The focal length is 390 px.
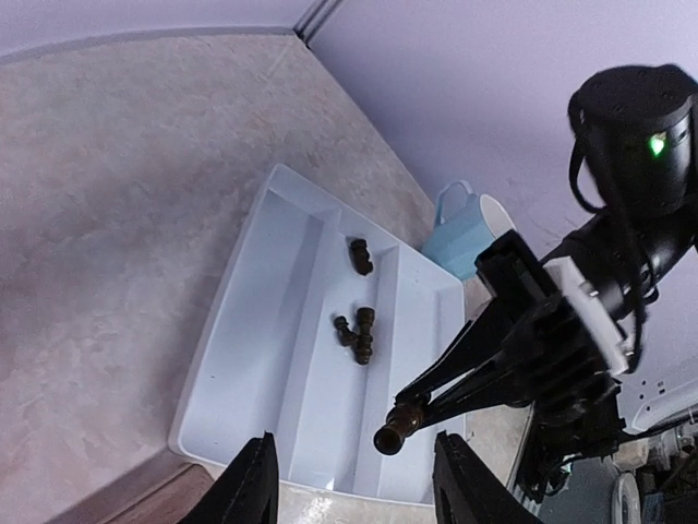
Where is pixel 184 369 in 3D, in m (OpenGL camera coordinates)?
(-0.118, -0.077, -0.252)

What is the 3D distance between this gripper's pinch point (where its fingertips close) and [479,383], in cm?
10.8

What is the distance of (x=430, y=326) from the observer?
1.440 feet

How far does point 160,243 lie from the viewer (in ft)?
0.926

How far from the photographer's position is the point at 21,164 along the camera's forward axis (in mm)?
222

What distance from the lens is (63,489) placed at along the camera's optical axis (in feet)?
0.526

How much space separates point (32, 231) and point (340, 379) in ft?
0.925

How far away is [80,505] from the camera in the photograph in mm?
162

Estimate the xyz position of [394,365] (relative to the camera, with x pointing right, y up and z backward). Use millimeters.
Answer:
(44, -102, -375)

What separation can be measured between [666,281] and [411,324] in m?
0.459

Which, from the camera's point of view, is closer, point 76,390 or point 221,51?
point 76,390

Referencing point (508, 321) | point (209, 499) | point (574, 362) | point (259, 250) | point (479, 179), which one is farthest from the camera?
point (479, 179)

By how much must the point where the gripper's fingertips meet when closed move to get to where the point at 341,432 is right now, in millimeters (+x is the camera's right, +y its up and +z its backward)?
(-8, -93, -211)

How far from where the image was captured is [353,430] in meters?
0.313

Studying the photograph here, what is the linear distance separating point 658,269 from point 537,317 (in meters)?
0.126

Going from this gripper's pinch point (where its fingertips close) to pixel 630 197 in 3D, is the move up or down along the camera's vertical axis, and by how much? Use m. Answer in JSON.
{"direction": "up", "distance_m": 0.083}

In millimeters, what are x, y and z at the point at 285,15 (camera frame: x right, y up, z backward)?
(-113, 427, -569)

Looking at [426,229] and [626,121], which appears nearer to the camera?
[626,121]

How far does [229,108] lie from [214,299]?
231 mm

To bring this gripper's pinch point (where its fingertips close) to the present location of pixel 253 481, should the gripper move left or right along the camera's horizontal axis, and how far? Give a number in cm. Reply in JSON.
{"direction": "left", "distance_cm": 2.2}

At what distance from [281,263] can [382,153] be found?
0.947 ft

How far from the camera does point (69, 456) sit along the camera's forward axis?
173 mm

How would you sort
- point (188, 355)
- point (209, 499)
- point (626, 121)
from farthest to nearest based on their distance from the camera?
point (188, 355) → point (626, 121) → point (209, 499)

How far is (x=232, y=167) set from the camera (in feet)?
1.194

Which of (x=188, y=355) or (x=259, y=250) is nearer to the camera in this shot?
(x=188, y=355)

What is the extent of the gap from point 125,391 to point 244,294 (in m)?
0.127

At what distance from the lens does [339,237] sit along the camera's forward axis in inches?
16.27
